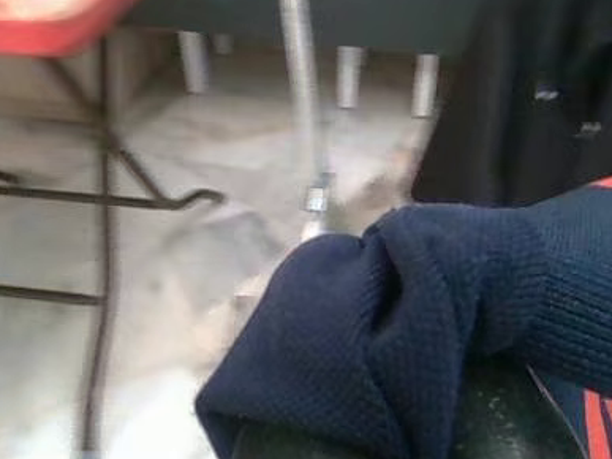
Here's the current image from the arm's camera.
Query: Please report the distance between the lens and point [367, 279]. [cm] Just the number.
Result: 6.6
Query: What's the distance from my viewpoint to point [90, 102]? [cm] Just the number.
Result: 81.4
Query: Which is more close to camera, point [506, 280] or point [271, 239]?
Result: point [506, 280]
Query: Looking at this photo, what's the depth of point [375, 198]? [cm] Just the number.
Result: 136.2
